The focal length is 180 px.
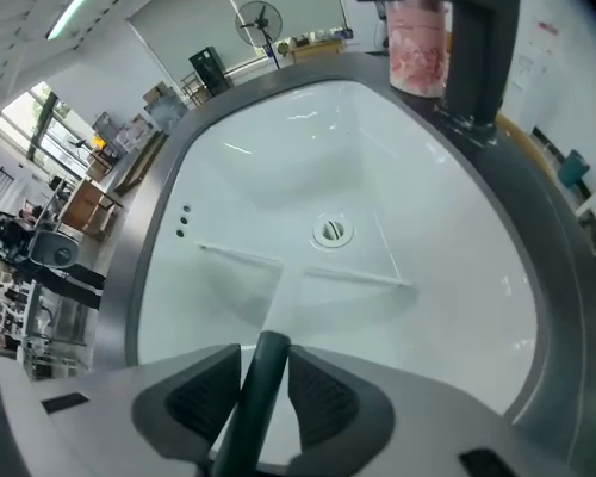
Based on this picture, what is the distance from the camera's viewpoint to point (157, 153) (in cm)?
252.7

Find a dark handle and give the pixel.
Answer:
(255, 417)

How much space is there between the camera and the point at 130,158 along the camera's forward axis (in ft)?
8.236

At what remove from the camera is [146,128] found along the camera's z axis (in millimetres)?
2711

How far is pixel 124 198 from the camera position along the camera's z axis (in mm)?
2102

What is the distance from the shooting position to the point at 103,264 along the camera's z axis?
144.5 centimetres

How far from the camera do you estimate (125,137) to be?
2393mm

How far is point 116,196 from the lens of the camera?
6.919ft

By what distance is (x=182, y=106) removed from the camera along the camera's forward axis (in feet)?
8.879

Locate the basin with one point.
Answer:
(433, 196)

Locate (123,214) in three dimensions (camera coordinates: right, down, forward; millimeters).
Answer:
(-2450, -433, 1856)
